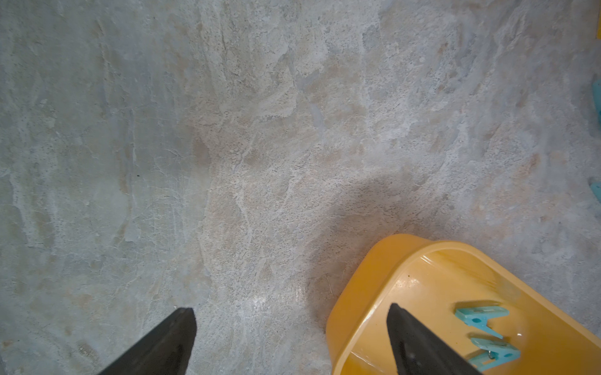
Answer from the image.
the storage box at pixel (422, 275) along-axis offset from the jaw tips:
98 millimetres.
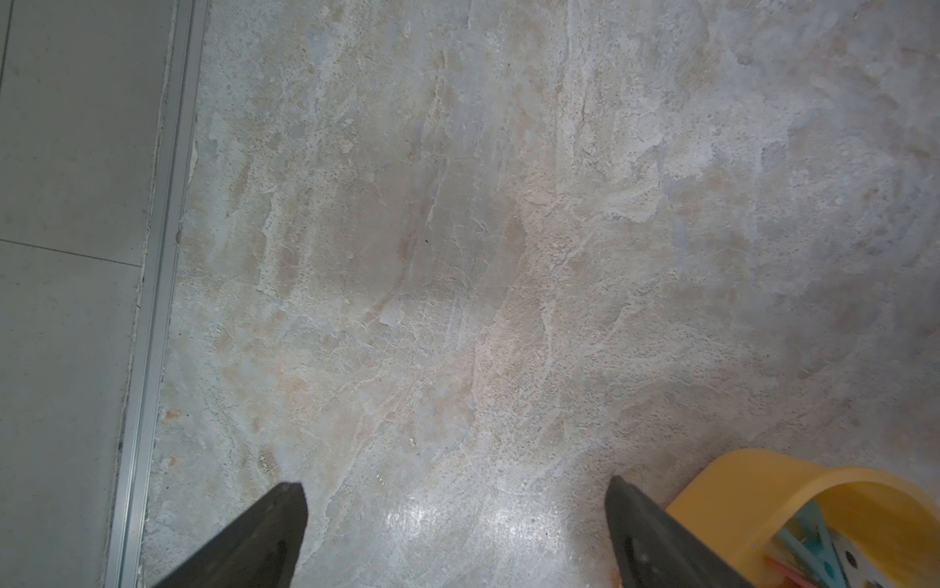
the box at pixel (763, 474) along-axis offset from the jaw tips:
55 millimetres.
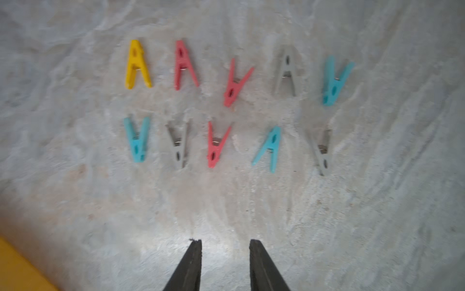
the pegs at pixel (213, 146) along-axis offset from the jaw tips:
127 millimetres.
